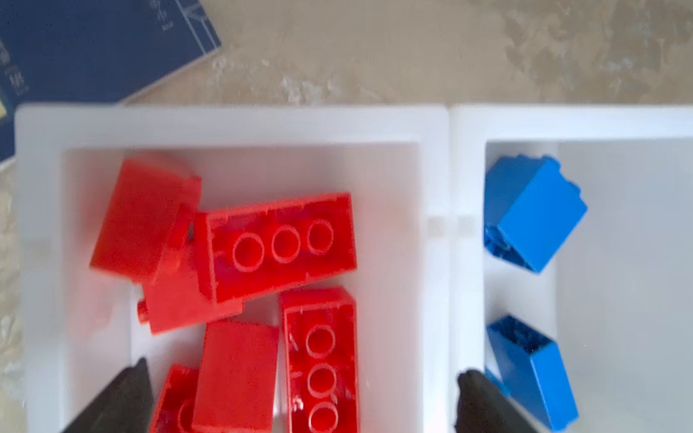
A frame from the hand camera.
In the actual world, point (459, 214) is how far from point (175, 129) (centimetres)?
8.5

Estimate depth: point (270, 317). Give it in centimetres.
19.5

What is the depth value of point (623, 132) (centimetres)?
14.4

